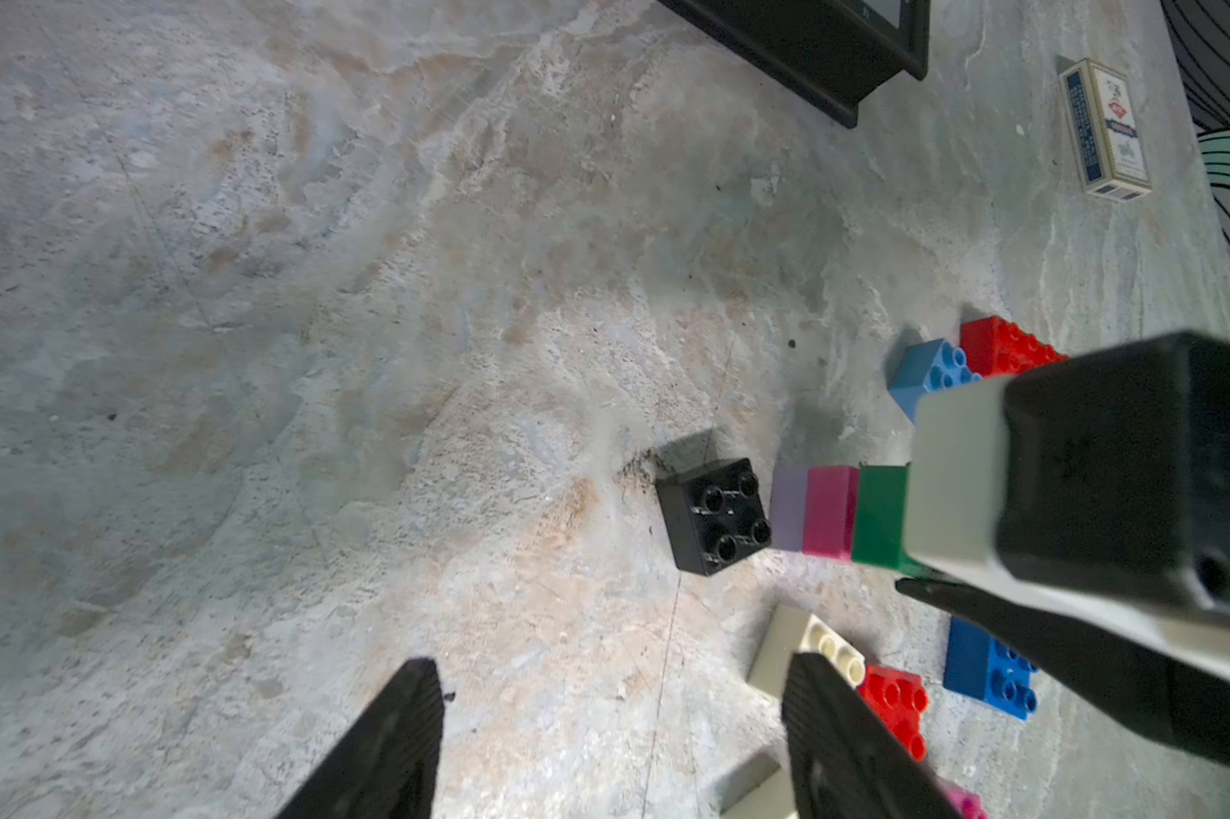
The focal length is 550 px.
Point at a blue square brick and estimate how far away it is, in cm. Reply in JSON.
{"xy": [933, 371], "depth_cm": 26.1}
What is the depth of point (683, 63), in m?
0.250
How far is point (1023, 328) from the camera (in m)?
0.332
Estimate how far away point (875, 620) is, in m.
0.242
